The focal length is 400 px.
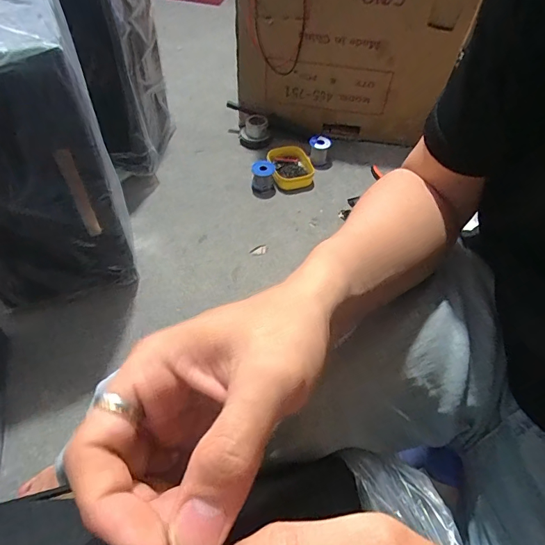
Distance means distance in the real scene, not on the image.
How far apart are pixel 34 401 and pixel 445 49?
1256 millimetres

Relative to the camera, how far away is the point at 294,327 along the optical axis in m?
0.172

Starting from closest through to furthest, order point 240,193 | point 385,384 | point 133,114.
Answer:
point 385,384 < point 133,114 < point 240,193

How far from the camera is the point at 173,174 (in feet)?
3.798

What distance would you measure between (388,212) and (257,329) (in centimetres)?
19.6

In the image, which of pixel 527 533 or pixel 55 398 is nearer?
pixel 527 533

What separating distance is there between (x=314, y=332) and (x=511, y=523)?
0.330 m

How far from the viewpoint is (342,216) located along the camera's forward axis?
3.554 ft

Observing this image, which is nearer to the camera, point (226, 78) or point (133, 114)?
point (133, 114)

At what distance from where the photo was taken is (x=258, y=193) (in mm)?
1128

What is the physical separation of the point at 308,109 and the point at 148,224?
1.976 ft

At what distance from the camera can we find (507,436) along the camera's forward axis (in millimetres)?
369

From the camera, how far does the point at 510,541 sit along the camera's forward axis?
0.353 metres

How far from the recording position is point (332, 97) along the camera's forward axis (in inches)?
46.97

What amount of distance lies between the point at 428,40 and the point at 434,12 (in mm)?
63

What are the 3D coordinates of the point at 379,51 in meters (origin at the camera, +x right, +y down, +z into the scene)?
(0.287, -0.595, 1.073)

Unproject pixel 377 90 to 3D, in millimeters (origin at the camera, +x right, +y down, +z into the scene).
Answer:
(302, -527, 1154)

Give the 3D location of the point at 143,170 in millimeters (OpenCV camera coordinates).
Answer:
(-357, -282, 1106)

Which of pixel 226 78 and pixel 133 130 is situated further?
pixel 226 78

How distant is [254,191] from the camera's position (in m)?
1.130

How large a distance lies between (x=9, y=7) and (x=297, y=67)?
0.738 meters

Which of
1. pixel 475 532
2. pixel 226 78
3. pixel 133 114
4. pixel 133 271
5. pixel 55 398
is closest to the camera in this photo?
pixel 475 532

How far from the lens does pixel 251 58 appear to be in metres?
1.144
